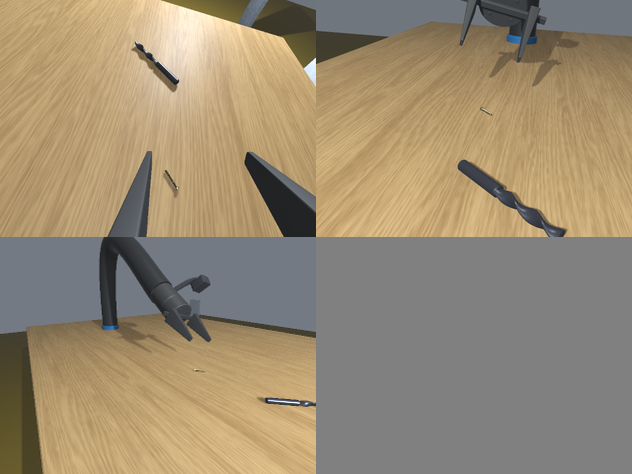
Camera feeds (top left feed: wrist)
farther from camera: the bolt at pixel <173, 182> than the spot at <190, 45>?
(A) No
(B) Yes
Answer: (A)
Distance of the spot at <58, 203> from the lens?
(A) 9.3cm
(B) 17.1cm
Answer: (B)
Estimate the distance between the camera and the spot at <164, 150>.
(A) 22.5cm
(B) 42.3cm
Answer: (A)
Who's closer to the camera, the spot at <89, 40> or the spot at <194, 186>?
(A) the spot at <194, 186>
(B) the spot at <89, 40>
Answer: (A)
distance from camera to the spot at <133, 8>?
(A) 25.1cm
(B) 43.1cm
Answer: (B)
